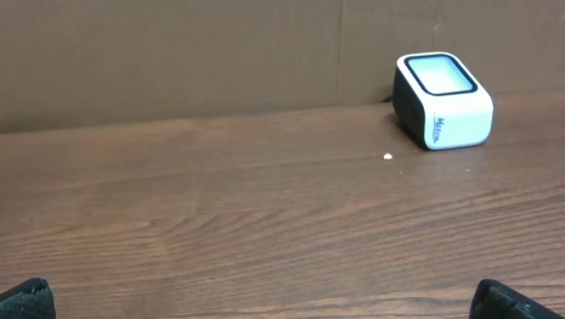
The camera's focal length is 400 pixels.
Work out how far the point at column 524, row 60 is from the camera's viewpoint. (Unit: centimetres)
64.6 centimetres.
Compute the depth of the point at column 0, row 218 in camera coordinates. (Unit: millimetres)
398 millimetres.
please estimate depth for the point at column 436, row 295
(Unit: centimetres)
30.9 centimetres.
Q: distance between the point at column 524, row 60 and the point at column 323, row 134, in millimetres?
358 millimetres.
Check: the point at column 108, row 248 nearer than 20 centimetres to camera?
No.
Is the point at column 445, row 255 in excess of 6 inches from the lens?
Yes.
